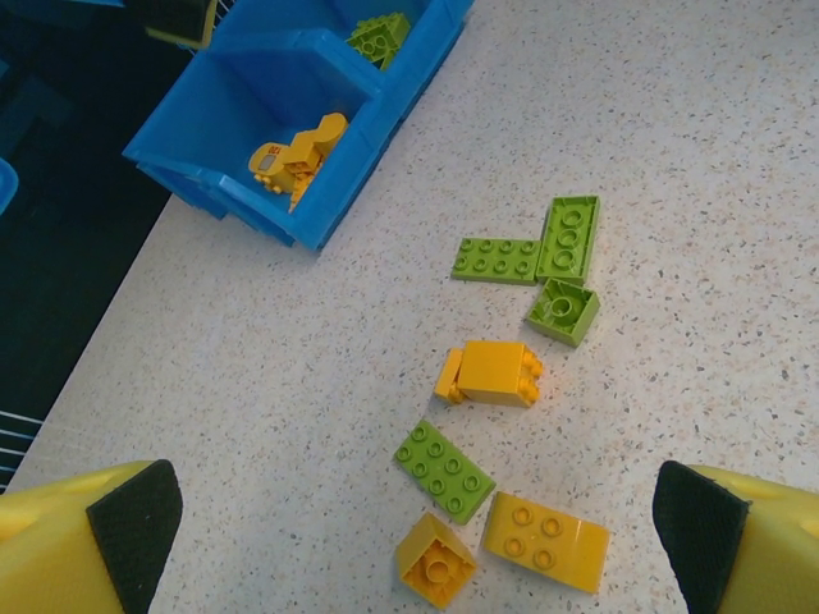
### Estimate the green square at <564, 310>'s real width, not how big it looks in the image.
The green square at <564, 310>: about 0.035 m.

### Estimate the green lego at <458, 486>'s real width, not how big it looks in the image.
The green lego at <458, 486>: about 0.030 m.

### Estimate the orange lego at <556, 544>'s real width, not how big it looks in the image.
The orange lego at <556, 544>: about 0.030 m.

### Hey, which is nearer the camera, the orange lego at <556, 544> or the blue tray at <277, 69>?
The orange lego is nearer.

### What's the camera's distance to the green square at <564, 310>?
Its depth is about 0.316 m.

### What's the camera depth reading for the green lego at <458, 486>?
Around 0.299 m.

